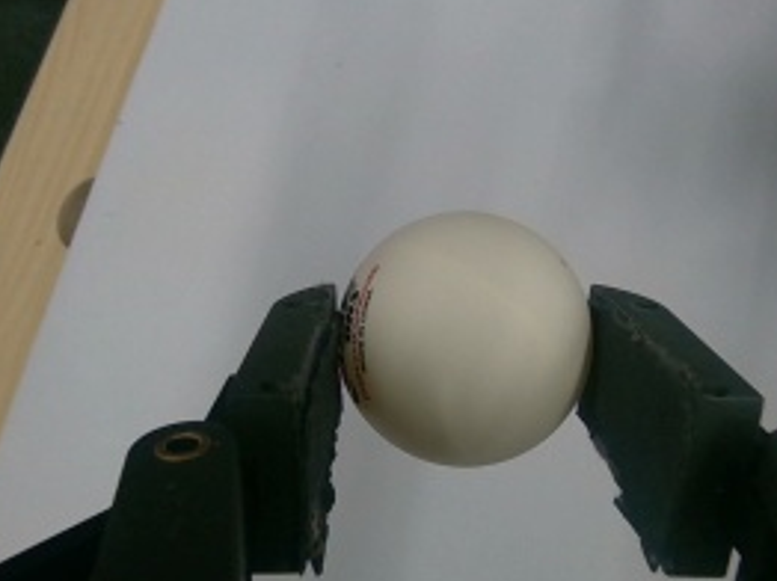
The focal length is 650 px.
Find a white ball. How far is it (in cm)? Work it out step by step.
Pixel: (467, 339)
Opposite edges: (342, 339), (588, 339)
Apparent size = 588 - 342 = 246 px
Physical size ≈ 3.2 cm
Distance from the camera = focal length * physical size / apparent size = 650 * 3.2 / 246 = 8.5 cm
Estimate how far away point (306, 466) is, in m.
0.07
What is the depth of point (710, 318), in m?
0.27
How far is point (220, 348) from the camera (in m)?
0.32
